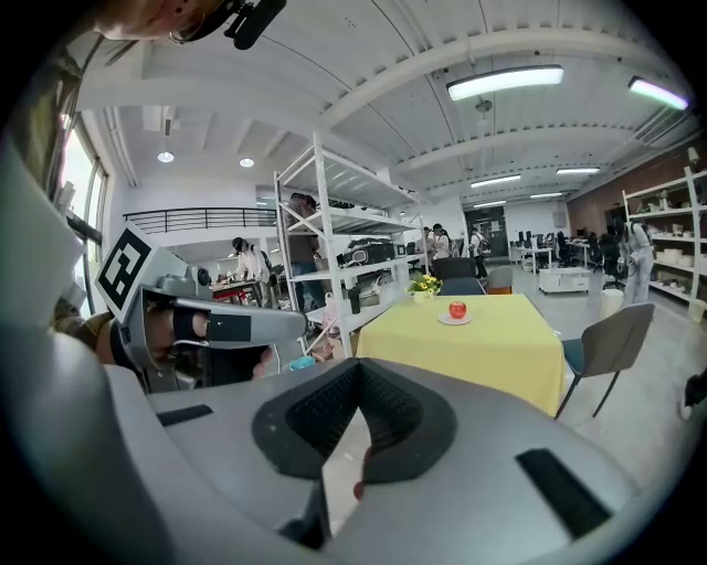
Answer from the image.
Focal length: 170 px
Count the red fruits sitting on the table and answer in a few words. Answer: One red fruit
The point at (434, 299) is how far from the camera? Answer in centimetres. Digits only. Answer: 105.9
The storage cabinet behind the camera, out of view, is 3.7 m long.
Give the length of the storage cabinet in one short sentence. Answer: The storage cabinet is 3.7 m long.
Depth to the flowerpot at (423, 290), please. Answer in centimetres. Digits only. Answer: 102.5
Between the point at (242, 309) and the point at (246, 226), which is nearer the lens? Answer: point at (242, 309)
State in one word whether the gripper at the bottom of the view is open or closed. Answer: Closed
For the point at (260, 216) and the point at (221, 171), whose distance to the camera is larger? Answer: point at (260, 216)
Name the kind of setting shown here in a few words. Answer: A large open workspace
